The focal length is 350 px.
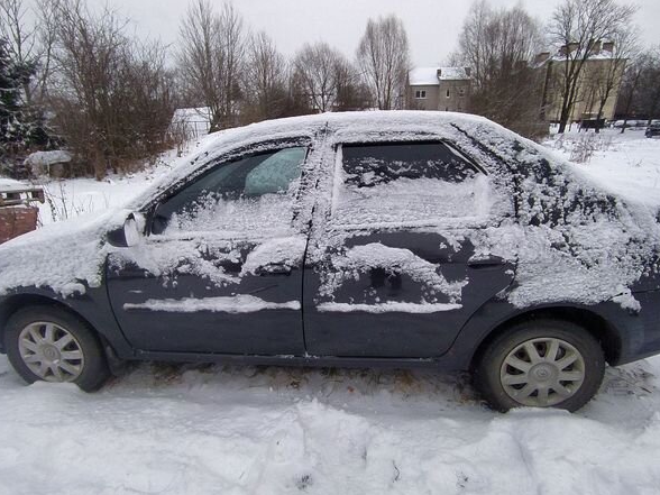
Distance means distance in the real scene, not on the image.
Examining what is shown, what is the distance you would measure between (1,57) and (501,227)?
17.7 metres

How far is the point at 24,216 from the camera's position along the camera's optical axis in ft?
17.0

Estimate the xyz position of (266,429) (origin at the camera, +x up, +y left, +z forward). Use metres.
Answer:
(-1.11, 0.39, 2.12)

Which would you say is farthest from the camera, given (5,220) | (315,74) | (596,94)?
(596,94)

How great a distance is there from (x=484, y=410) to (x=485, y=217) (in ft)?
4.19

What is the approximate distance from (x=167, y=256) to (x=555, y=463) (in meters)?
2.43

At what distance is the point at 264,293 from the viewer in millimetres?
2117

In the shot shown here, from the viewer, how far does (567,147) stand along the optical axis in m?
21.0

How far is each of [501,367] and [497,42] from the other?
37.2m

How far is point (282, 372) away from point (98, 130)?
568 inches

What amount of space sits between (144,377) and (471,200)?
2.66m

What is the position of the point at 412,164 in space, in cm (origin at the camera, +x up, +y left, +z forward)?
(50, -49, 211)

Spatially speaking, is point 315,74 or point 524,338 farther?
point 315,74

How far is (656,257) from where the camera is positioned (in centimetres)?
200

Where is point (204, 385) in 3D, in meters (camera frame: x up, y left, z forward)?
(-1.01, 0.92, 2.55)

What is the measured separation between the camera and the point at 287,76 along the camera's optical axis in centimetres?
2717

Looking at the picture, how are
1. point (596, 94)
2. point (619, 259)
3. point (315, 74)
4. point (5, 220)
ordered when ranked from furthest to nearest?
point (596, 94) → point (315, 74) → point (5, 220) → point (619, 259)

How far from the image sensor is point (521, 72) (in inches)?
996

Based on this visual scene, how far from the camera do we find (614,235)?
199 cm

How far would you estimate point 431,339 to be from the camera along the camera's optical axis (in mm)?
2129

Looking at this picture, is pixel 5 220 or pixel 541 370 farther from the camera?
pixel 5 220

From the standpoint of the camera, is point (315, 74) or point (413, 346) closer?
point (413, 346)

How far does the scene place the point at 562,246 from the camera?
1.99 meters
